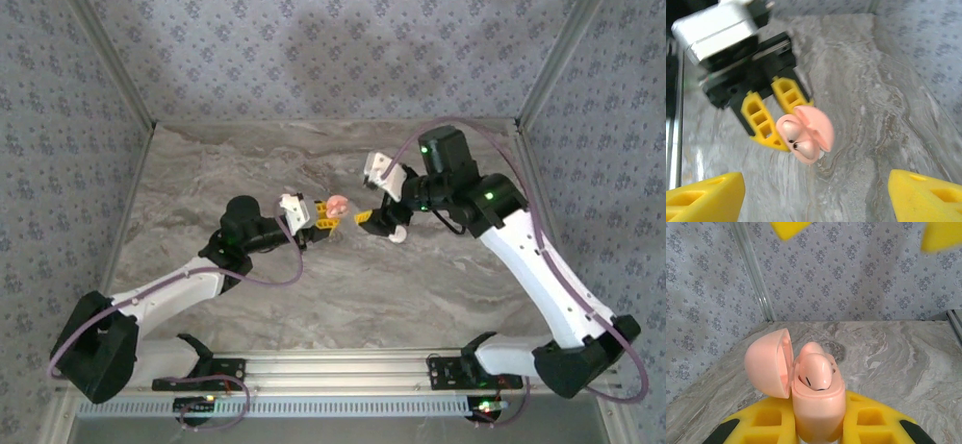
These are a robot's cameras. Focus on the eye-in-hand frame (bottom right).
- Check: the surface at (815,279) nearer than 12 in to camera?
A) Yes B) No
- B
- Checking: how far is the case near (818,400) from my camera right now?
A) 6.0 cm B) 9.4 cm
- A
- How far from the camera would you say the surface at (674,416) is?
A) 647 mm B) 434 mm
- B
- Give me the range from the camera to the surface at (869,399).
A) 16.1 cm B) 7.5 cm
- B
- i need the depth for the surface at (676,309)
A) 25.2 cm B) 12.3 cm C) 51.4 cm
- C
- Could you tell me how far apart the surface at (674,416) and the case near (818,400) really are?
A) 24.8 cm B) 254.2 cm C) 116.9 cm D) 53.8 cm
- D
